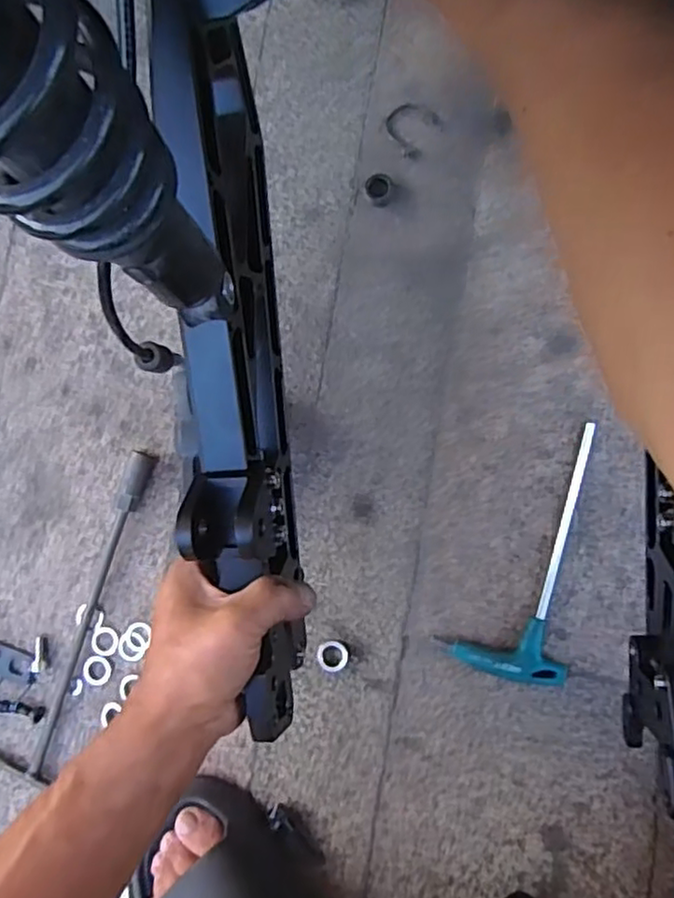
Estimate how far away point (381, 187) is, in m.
0.541
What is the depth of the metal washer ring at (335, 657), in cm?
52.9
